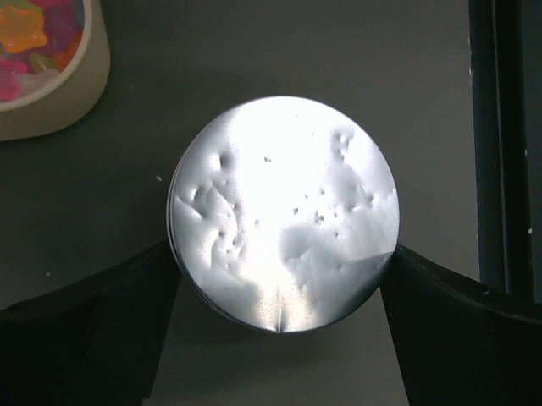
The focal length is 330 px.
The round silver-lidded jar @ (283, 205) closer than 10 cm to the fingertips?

Yes.

